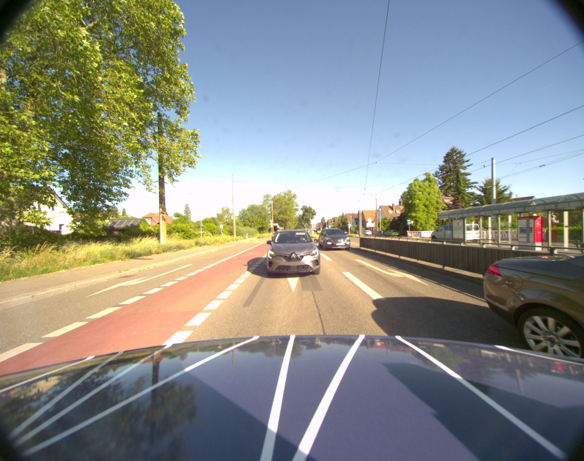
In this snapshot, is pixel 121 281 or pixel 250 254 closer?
pixel 121 281

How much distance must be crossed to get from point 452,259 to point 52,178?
14.2 m

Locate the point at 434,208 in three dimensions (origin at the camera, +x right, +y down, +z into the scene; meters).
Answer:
(28.04, -4.79, 40.63)

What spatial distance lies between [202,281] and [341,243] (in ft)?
35.2

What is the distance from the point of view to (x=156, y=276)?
826cm

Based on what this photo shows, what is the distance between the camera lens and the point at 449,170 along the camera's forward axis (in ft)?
234

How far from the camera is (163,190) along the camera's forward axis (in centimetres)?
1668

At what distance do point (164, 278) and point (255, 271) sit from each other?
135 inches

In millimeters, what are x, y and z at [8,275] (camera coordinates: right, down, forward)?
(-9447, 1427, 6817)

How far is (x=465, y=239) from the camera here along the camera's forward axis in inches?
674

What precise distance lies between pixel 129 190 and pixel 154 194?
2.40 m

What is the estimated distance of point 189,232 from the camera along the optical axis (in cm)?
2719

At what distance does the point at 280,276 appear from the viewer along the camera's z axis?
24.1 feet

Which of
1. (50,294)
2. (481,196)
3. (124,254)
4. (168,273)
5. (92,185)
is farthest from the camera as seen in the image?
(481,196)

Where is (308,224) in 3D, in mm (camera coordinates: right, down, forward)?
(5465, -2943, 74398)

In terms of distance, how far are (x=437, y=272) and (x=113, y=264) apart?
14.2 m

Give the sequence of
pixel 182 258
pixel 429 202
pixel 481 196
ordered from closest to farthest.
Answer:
pixel 182 258
pixel 429 202
pixel 481 196

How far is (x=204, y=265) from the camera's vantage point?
34.2ft

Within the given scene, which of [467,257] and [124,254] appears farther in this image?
[124,254]

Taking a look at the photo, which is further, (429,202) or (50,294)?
(429,202)

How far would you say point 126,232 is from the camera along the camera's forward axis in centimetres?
2826

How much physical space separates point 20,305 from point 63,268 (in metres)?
3.96

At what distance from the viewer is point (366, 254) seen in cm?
1307
